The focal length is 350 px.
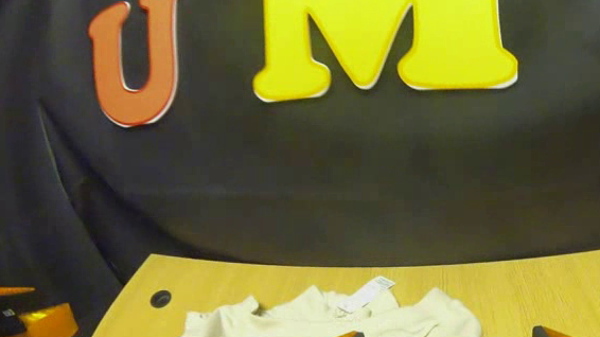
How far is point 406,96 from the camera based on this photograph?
0.43 meters

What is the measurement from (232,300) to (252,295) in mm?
44

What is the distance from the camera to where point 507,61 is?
14.29 inches

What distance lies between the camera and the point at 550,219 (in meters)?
0.44

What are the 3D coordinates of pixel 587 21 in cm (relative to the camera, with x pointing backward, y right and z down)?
(-29.8, 35.4, -24.4)

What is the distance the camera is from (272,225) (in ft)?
2.04

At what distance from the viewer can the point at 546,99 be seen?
36.2cm

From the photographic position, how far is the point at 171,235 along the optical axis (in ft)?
2.48

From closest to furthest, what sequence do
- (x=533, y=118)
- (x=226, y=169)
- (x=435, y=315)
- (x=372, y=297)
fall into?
1. (x=533, y=118)
2. (x=435, y=315)
3. (x=372, y=297)
4. (x=226, y=169)

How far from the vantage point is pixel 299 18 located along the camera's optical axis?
44.6 cm

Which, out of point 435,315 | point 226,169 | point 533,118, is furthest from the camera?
point 226,169

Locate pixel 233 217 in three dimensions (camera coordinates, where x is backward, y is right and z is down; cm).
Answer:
(-65.0, -13.3, 10.2)

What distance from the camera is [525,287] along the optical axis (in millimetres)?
433

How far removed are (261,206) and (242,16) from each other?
356mm

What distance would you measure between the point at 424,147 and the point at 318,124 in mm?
159

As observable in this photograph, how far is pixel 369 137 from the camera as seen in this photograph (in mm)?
480

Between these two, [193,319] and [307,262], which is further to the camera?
[307,262]

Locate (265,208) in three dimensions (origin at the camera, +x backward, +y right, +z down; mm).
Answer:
(-610, -64, 77)

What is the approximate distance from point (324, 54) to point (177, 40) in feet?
0.88

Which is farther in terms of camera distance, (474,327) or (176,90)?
(176,90)

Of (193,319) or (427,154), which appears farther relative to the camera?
(193,319)

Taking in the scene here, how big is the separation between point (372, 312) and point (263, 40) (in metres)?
0.49

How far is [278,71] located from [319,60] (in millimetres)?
66
